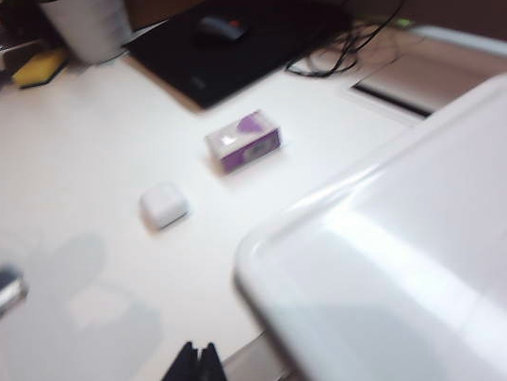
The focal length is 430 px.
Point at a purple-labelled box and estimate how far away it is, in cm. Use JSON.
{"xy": [247, 139], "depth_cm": 46.9}
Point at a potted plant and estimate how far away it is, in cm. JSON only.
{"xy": [81, 1], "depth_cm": 76.5}
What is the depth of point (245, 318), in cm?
33.7
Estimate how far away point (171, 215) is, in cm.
43.5
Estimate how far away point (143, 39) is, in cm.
80.6
